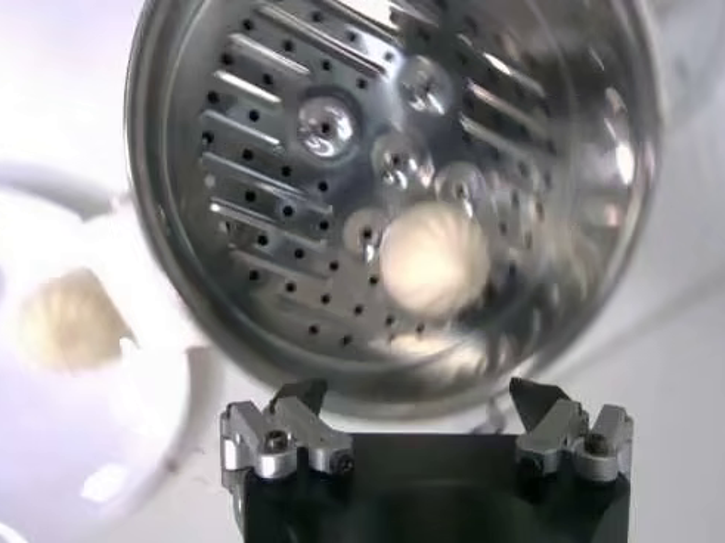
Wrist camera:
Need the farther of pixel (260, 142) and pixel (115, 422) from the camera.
Pixel (115, 422)
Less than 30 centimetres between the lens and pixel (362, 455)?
Yes
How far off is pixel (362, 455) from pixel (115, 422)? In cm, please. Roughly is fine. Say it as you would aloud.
Thirty-eight centimetres
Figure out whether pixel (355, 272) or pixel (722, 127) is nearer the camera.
Pixel (355, 272)
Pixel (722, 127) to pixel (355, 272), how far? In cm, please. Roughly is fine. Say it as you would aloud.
Fifty-seven centimetres
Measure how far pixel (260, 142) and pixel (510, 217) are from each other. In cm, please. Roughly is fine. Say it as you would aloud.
Nineteen centimetres
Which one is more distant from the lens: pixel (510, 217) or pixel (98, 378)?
Pixel (98, 378)
